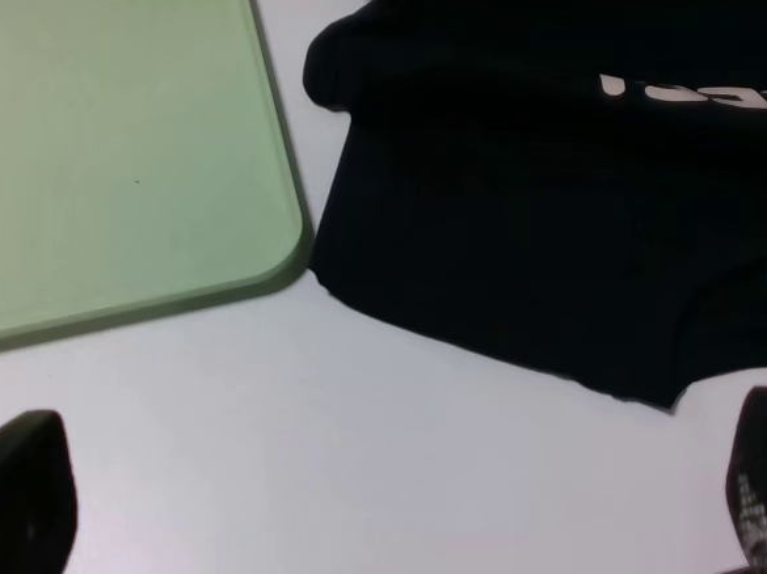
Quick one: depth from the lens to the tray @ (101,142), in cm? 43.5 cm.
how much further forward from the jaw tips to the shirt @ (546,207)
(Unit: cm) 29.4 cm.
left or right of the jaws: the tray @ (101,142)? Left.
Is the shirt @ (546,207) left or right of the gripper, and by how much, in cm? Right 9.2 cm.
